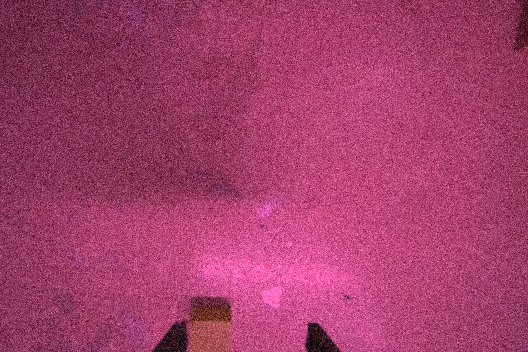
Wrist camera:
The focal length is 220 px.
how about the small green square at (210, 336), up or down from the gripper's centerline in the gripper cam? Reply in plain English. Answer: The gripper should go down.
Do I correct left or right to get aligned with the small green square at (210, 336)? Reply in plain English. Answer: The small green square at (210, 336)? left.
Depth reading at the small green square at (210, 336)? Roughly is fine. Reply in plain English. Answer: Approximately 16 centimeters.
